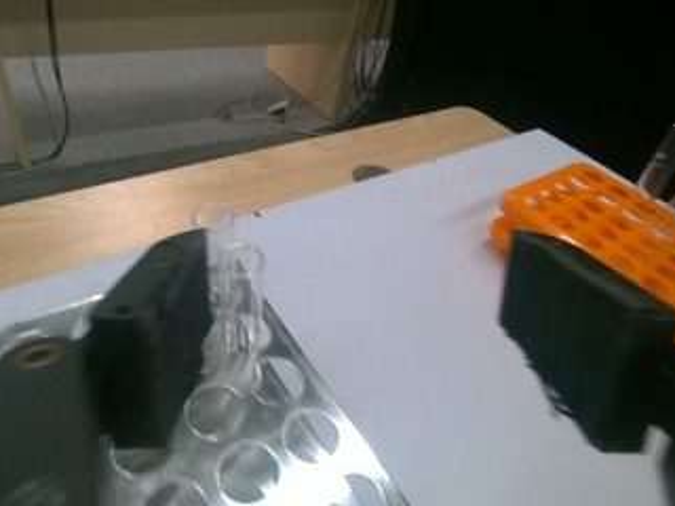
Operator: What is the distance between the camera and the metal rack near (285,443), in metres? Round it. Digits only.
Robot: 0.15
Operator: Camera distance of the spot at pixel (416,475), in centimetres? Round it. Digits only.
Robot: 22
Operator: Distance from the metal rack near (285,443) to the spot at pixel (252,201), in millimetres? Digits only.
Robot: 266
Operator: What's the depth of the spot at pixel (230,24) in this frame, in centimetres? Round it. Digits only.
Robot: 144
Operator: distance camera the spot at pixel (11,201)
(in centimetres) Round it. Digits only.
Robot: 121
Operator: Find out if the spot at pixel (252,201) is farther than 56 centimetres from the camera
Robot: Nope.
